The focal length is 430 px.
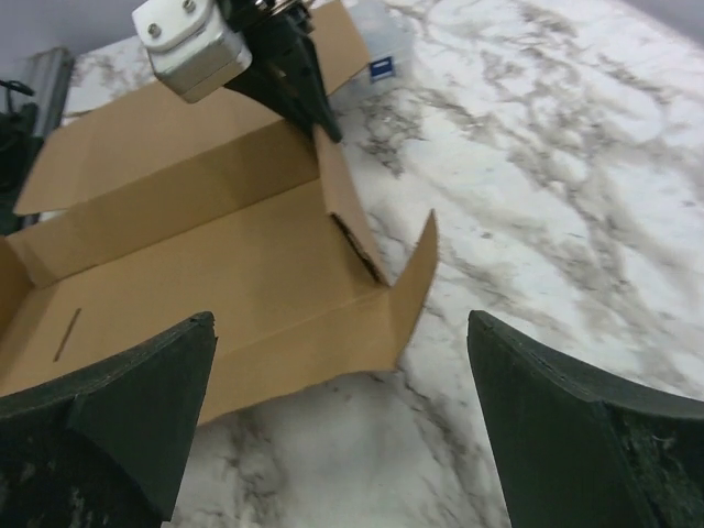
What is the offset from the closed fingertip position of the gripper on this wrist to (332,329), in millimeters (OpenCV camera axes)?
(-7, 16, 96)

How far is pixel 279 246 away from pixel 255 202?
0.247ft

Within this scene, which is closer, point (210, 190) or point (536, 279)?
point (536, 279)

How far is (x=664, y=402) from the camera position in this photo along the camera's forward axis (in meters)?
0.07

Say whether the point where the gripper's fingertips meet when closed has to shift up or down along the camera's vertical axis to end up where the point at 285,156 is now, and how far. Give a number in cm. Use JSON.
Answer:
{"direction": "up", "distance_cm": 11.8}

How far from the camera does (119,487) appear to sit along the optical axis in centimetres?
9.0

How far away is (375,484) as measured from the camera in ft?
0.85

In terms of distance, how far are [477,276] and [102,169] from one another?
359 millimetres

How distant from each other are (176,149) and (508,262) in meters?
0.31

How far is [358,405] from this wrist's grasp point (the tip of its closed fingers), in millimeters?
157

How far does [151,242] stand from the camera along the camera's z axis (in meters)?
0.41

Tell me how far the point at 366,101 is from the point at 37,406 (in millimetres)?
464

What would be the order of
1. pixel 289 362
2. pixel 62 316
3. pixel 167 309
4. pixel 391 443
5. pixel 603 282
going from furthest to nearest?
1. pixel 62 316
2. pixel 167 309
3. pixel 603 282
4. pixel 391 443
5. pixel 289 362

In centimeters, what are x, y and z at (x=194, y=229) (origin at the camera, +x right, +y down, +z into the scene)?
(-15.2, -3.6, 40.4)

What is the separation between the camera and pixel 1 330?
0.38 meters

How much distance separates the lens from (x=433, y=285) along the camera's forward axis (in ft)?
1.08

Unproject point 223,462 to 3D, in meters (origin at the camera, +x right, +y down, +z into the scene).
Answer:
(-0.087, 0.129, 0.283)

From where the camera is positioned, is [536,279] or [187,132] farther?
[187,132]

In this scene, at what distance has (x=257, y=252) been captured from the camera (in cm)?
35.1

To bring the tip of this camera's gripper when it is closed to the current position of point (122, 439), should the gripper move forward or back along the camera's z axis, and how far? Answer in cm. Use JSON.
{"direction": "back", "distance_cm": 5.8}

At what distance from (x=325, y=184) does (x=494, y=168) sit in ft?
0.61

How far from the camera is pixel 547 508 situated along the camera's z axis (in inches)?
3.45

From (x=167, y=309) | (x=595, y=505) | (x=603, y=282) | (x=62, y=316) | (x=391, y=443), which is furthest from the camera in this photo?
(x=62, y=316)

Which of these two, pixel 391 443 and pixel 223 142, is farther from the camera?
pixel 223 142

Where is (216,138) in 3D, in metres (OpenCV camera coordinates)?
(-0.125, -0.116, 0.386)

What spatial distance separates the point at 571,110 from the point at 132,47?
0.68 meters

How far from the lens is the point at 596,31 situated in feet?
1.55
